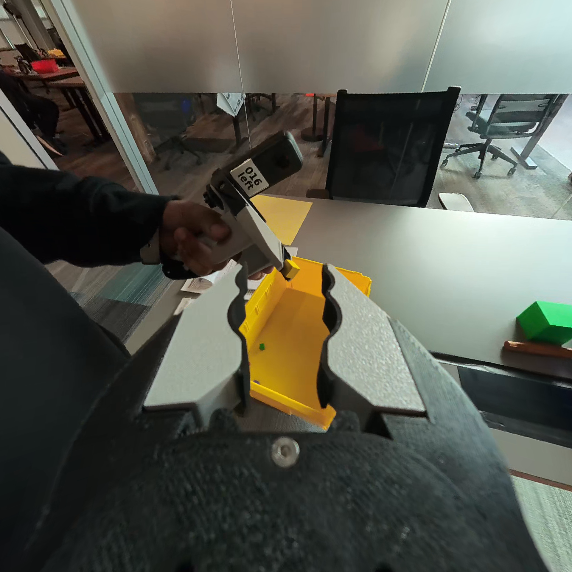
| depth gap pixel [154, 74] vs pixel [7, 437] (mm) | 1206 |
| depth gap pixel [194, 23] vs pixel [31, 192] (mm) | 923 |
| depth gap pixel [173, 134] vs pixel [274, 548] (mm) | 3059 |
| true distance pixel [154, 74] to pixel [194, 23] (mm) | 376 |
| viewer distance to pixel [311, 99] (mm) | 4958 |
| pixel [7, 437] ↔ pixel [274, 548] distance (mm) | 262 |
